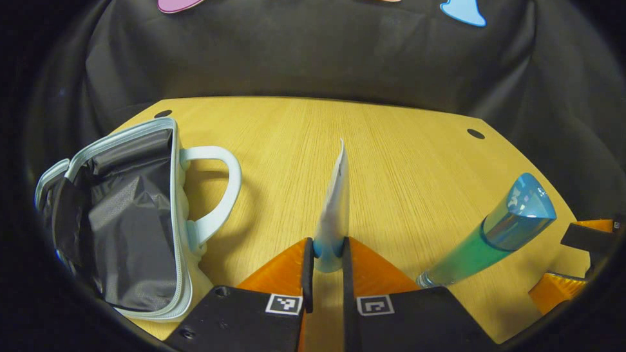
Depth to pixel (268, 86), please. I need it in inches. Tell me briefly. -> Pixel (268, 86) is at a depth of 19.5 in.
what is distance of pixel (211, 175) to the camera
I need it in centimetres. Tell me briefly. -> Along the camera's viewing axis, pixel (211, 175) is 26.3 cm out.
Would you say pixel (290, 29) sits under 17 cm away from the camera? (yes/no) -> no
